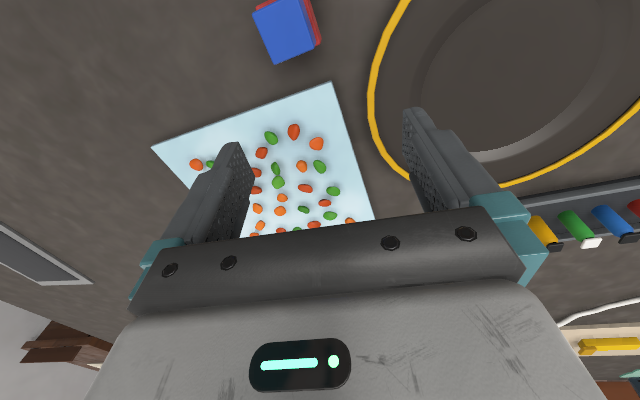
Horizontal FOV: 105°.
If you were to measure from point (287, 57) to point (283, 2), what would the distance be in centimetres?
4.2

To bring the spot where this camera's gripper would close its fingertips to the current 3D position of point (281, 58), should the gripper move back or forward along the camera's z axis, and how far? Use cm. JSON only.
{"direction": "forward", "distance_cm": 8.9}

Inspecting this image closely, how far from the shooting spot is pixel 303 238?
0.224 ft

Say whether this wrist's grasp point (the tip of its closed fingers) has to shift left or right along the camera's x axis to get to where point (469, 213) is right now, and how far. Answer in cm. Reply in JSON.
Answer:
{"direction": "right", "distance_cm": 3.7}

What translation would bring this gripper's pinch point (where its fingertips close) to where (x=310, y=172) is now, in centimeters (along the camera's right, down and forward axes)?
(-1.6, -1.2, 24.8)

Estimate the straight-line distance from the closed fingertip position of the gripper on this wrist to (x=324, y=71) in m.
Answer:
0.196

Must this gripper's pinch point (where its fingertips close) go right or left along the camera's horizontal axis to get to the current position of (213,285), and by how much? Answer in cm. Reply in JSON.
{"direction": "left", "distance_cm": 2.8}

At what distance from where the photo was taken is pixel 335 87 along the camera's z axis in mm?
313

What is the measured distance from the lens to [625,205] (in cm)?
39.5

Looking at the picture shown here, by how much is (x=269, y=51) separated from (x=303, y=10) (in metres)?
0.046

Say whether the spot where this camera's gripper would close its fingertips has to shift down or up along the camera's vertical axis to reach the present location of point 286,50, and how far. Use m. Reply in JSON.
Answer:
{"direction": "up", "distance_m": 0.109}

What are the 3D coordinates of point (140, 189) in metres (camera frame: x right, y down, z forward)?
(-0.337, -0.020, 0.464)

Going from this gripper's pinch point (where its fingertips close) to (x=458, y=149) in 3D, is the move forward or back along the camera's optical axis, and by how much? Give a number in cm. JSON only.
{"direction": "back", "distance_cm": 5.1}

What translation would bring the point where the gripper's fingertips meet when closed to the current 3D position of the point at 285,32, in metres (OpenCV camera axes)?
(-0.032, -0.120, 0.074)

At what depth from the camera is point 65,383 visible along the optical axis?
5.408 feet

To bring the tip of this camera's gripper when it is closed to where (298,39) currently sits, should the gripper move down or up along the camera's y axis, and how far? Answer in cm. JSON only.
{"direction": "up", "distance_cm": 11.5}

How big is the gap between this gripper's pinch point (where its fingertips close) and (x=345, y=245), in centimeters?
9.7

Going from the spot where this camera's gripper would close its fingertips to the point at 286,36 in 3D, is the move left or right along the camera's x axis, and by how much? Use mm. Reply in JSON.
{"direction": "left", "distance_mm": 32}

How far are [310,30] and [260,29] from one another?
4.6 centimetres

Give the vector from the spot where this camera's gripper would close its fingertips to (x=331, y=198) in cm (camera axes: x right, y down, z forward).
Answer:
(1.9, 3.0, 28.4)
